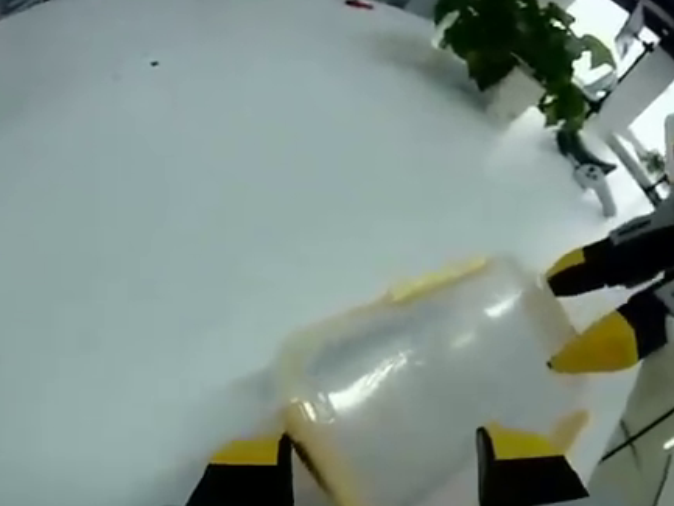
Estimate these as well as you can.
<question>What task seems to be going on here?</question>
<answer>The grippers seem to be handling a see-through, yellow-edged object at a white table.</answer>
<question>Looking at this photo, what's the depth of pixel column 422, row 184? Answer in a sentence.</question>
<answer>Pixel column 422, row 184 lies at roughly 12.6 inches from the camera.</answer>
<question>So how far away from us is the white table at column 145, row 186 in this picture? Answer in a sentence.</question>
<answer>In camera coordinates, the white table at column 145, row 186 has a depth of 8.4 inches.</answer>
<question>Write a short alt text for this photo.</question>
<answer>Black gripper fingers with yellow tips surround a clear, shiny object with yellowish edges over a white table.</answer>
<question>What's the z-distance of pixel column 444, row 204 from the camera? Answer in a sentence.</question>
<answer>Seen from the camera, pixel column 444, row 204 lies at a depth of 12.4 inches.</answer>
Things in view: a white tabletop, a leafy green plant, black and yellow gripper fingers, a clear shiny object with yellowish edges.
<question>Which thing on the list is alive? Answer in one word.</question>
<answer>Plant</answer>
<question>distance camera the potted plant at column 511, row 30
Answer in a sentence.</question>
<answer>The estimated depth of the potted plant at column 511, row 30 from the camera is 15.5 inches.</answer>
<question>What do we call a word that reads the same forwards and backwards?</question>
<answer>A word that reads the same in both directions is called a palindrome.</answer>
